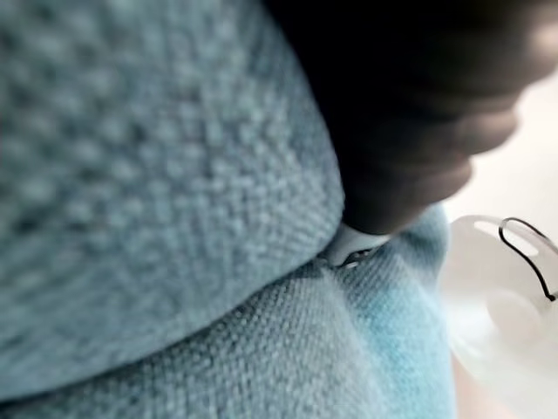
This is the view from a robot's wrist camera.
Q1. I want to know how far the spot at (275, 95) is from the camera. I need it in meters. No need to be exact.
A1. 0.05

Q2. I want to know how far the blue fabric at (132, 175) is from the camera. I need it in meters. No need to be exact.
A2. 0.04

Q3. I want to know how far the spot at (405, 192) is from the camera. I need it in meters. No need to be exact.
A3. 0.07

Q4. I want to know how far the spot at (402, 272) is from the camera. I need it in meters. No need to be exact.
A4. 0.10

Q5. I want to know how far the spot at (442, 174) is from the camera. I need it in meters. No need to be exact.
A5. 0.07

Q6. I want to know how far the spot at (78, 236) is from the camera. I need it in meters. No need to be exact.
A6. 0.04

